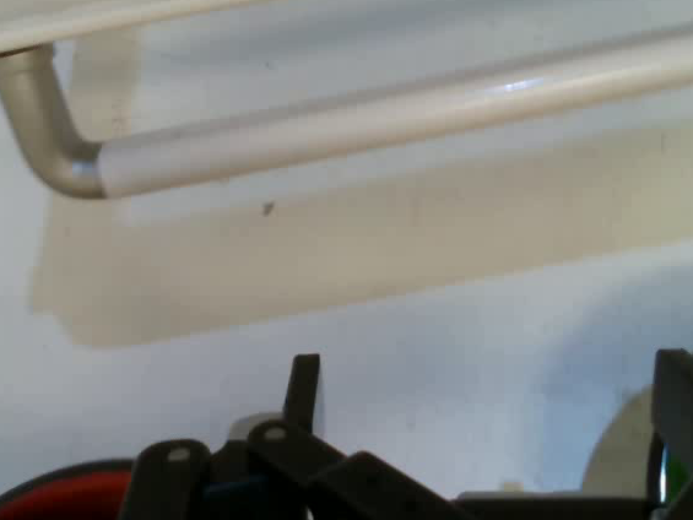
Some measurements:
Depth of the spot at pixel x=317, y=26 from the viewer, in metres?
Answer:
0.391 m
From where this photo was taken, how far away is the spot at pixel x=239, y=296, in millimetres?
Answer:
336 mm
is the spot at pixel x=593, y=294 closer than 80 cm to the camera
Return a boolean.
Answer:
true
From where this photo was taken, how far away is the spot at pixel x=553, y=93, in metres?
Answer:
0.225 m
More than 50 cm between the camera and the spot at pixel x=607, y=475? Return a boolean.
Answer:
false
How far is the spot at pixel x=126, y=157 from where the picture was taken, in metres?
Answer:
0.224 m
